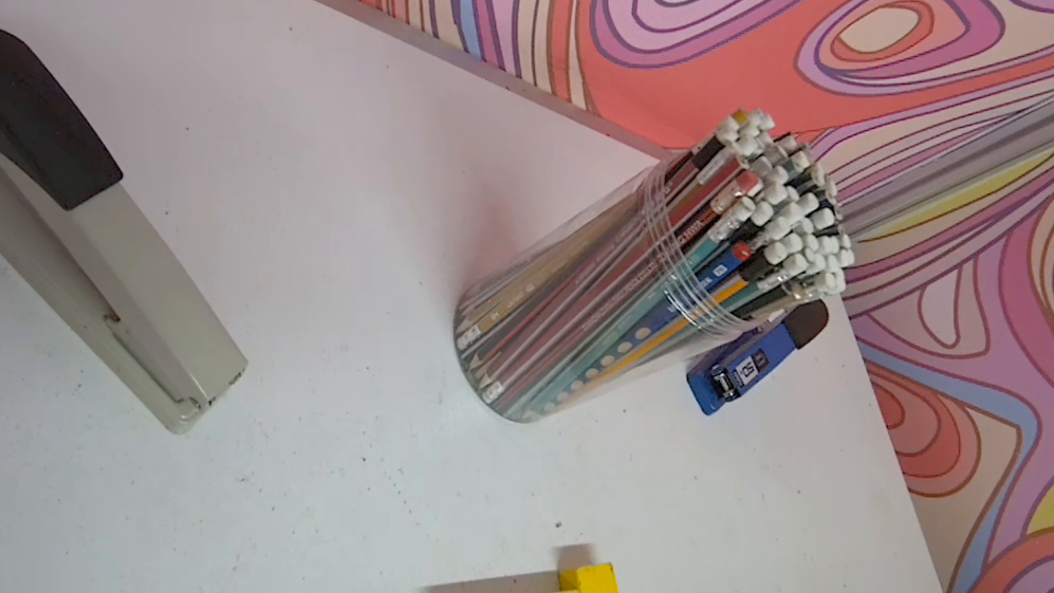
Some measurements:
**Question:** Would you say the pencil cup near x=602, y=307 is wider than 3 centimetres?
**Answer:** Yes

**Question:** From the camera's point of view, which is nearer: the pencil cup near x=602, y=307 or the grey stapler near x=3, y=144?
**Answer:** grey stapler

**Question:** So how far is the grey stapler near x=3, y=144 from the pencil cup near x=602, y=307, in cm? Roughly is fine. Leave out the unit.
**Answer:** 24

